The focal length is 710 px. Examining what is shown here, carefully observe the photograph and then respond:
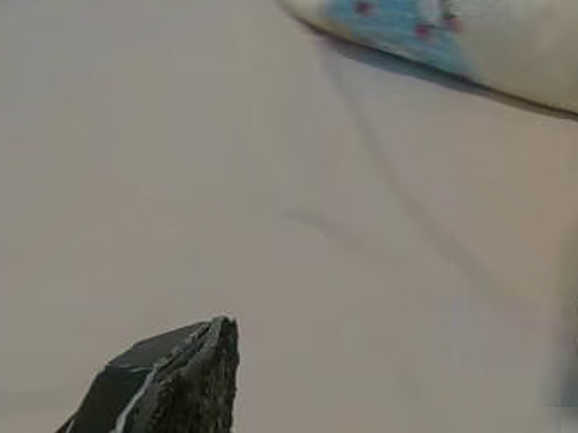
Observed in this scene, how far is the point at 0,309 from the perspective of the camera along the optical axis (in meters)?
0.38

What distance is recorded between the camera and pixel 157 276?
0.39m

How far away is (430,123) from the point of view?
1.605ft

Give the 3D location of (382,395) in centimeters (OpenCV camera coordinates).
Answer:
(4.1, 7.9, 30.4)

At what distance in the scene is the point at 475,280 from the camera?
35.9cm

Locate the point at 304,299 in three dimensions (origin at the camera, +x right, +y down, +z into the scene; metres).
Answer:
(0.008, 0.043, 0.360)

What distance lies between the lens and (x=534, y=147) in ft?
1.48

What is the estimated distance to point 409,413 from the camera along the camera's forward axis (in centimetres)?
29.4

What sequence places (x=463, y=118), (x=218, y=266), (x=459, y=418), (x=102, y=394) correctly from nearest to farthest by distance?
(x=102, y=394)
(x=459, y=418)
(x=218, y=266)
(x=463, y=118)

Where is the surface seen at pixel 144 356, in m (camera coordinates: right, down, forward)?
(-0.017, 0.017, 0.086)

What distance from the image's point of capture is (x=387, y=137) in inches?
18.92

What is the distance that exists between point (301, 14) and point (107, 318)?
0.39 m

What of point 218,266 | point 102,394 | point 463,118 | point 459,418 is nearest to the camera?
point 102,394

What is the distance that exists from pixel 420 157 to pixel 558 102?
0.11 metres

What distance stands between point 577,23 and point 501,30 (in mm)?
52

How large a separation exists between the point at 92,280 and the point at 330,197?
0.14m

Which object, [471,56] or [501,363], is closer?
[501,363]

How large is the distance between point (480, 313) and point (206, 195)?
19.0 cm

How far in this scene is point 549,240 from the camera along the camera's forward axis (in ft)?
1.24

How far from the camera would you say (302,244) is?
397mm

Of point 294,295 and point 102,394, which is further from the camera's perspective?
point 294,295

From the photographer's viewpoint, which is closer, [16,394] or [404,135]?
[16,394]

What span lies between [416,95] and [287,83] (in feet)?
0.34
